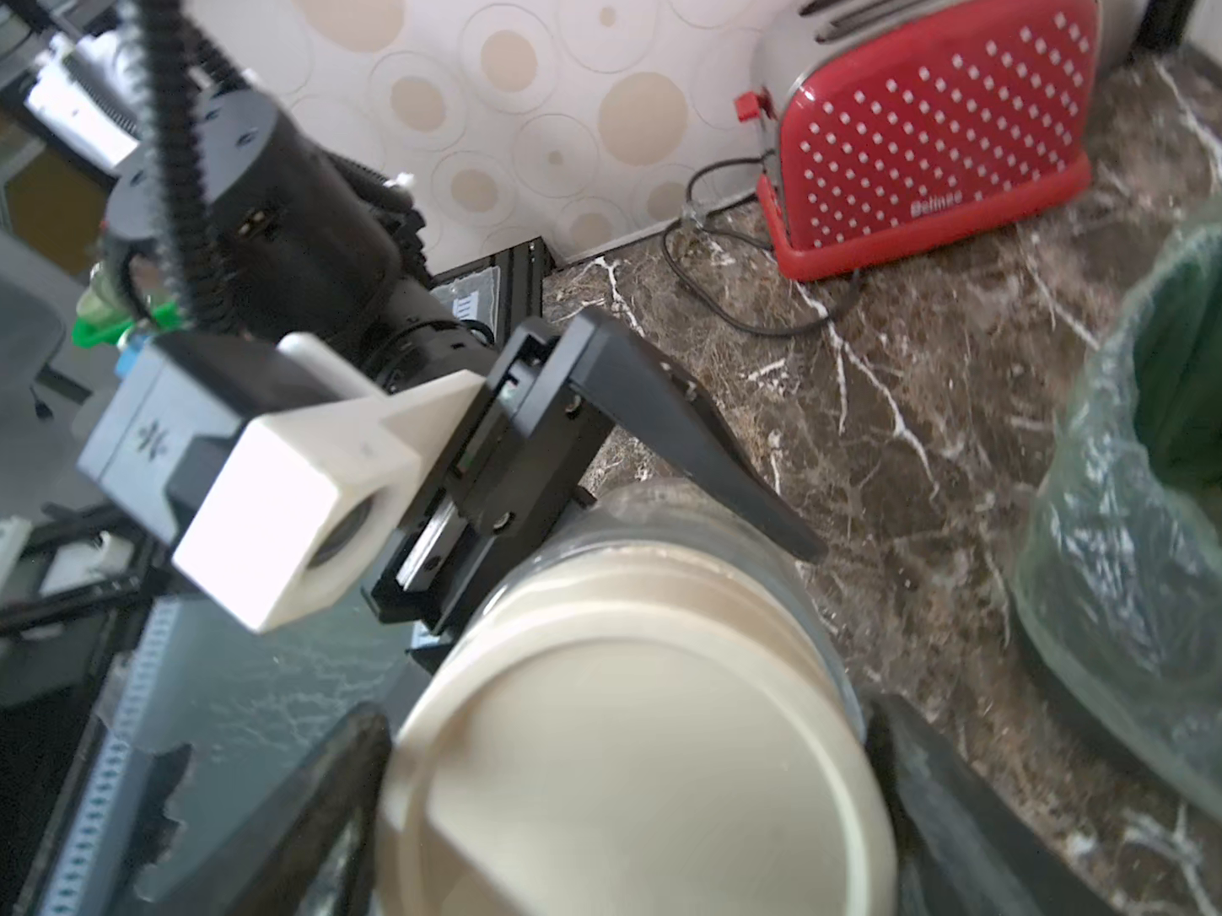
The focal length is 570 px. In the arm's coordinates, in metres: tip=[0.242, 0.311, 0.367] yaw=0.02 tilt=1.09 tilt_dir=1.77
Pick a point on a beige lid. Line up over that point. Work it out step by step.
Beige lid: pixel (626, 762)
Spot straight below the gripper: (630, 729)
Offset right in the picture ≈ 0.001 m
Offset up in the picture ≈ -0.005 m
Picture right, in the arm's axes = (cos(yaw), sin(yaw)) = (cos(0.02), sin(0.02)) = (1.000, 0.020)
Picture up, in the arm's axes = (-sin(yaw), cos(yaw)) = (-0.020, 1.000)
Move = offset right * picture right + offset up * picture up = 0.001 * (1.000, 0.020) + (-0.005) * (-0.020, 1.000) = (0.001, -0.005) m
Goal = tip + move = (0.242, 0.311) + (0.001, -0.005) = (0.243, 0.306) m
Distance to move = sqrt(0.001^2 + (-0.005)^2) = 0.005 m
Lined up already (within 0.02 m)? 0.005 < 0.02, so yes
